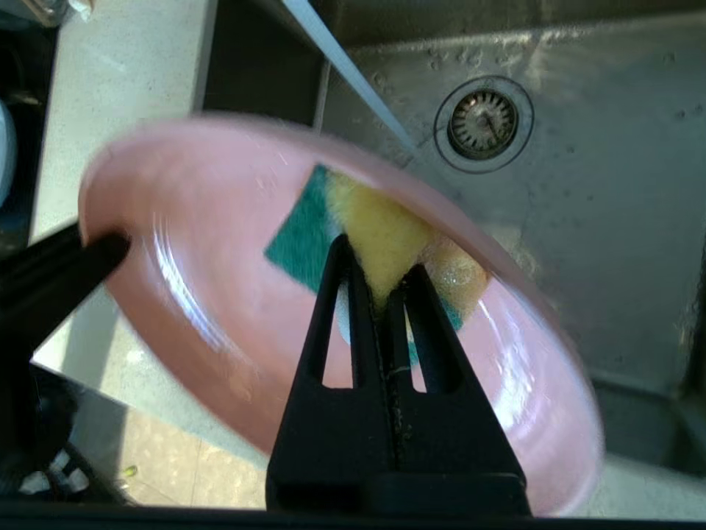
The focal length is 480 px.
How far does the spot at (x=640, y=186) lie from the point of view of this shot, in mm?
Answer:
about 478 mm
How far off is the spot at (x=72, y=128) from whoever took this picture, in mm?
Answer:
about 600 mm
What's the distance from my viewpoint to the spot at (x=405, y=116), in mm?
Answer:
about 614 mm
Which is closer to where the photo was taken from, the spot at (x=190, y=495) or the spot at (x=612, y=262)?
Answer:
the spot at (x=612, y=262)
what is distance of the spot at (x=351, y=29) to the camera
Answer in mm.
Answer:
about 586 mm
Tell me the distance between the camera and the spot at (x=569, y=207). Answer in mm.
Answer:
about 512 mm
